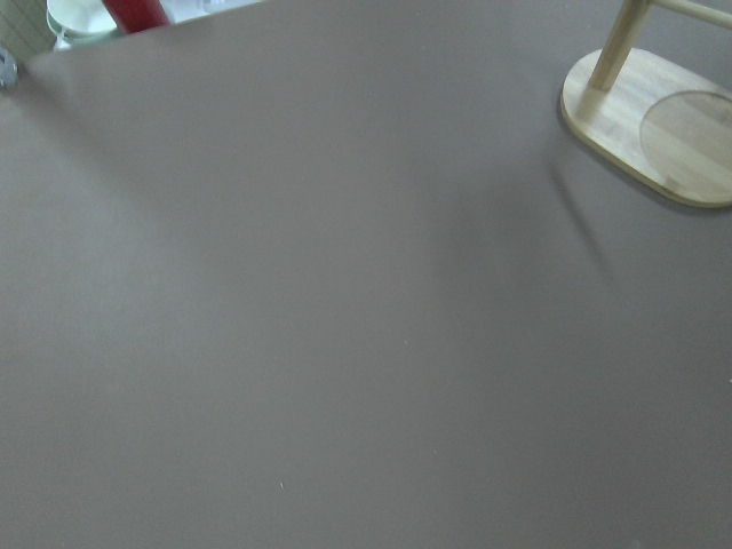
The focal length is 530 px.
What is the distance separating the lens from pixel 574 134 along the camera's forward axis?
554 millimetres

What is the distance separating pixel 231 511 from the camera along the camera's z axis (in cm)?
45.6

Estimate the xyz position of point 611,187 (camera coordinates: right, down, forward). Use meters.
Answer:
(0.244, -0.091, 0.530)

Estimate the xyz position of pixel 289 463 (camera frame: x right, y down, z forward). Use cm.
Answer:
(-6.7, 16.3, 46.6)

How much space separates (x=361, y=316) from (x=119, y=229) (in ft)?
0.91

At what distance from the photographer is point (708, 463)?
436 mm

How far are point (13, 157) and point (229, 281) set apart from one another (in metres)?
0.32

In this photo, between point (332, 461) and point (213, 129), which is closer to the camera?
point (332, 461)

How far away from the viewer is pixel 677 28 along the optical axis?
0.59 metres

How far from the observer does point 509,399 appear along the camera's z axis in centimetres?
46.8

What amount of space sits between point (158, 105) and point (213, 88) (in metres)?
0.07

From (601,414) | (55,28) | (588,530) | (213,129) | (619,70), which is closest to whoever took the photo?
(588,530)

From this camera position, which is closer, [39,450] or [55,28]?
[39,450]

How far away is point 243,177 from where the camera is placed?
1.882 feet

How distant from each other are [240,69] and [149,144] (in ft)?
0.45

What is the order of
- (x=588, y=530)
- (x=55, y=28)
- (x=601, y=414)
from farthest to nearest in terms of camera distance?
(x=55, y=28), (x=601, y=414), (x=588, y=530)

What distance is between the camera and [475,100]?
580mm

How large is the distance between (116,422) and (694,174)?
1.973 feet

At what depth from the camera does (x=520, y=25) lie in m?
0.61

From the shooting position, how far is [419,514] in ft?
1.45

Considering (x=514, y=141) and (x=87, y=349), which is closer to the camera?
(x=87, y=349)

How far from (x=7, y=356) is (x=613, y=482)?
1.884 ft

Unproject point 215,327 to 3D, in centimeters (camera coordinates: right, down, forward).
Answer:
(-14.7, 4.8, 51.6)
